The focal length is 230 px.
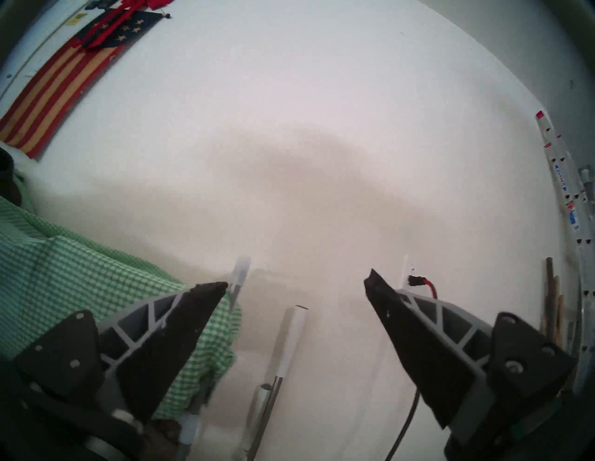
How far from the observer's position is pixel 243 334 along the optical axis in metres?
0.502

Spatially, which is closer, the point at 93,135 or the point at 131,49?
the point at 93,135

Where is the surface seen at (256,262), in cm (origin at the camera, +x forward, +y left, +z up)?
(54.9, 9.3, -9.0)

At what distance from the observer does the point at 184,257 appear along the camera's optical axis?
51.4 centimetres

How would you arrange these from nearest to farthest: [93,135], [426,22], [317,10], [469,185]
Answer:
[93,135] → [469,185] → [317,10] → [426,22]

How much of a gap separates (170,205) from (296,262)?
344 millimetres

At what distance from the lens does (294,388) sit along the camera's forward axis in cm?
49.5

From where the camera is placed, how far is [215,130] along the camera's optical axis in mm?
614

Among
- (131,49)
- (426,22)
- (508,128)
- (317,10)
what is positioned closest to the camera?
(131,49)

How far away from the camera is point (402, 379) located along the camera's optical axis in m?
0.557

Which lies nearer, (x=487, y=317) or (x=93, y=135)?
(x=93, y=135)

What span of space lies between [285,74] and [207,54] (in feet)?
0.889

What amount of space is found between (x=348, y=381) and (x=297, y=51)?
3.502ft

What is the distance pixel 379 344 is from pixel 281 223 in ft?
1.355

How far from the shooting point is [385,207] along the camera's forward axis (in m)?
0.676

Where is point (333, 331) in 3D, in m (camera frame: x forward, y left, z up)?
(0.550, -0.099, -0.266)

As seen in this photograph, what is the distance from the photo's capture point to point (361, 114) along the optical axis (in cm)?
75.2

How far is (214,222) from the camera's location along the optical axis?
55.0cm

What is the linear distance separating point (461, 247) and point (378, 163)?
1.329 feet

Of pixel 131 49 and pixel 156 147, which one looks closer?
pixel 156 147

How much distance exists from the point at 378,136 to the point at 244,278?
702 mm

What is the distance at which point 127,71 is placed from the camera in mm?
594

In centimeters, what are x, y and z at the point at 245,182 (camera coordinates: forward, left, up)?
(59.5, 13.0, 11.7)
